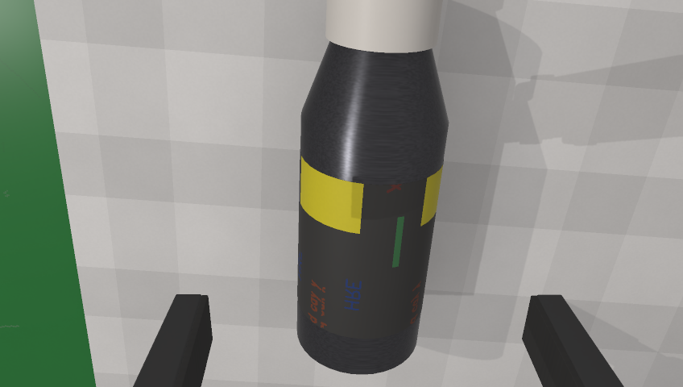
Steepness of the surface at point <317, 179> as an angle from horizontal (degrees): 47°
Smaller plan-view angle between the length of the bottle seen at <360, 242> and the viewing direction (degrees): 3°
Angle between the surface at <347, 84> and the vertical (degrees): 53°
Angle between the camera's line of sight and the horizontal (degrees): 62°
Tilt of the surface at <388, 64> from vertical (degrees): 70°
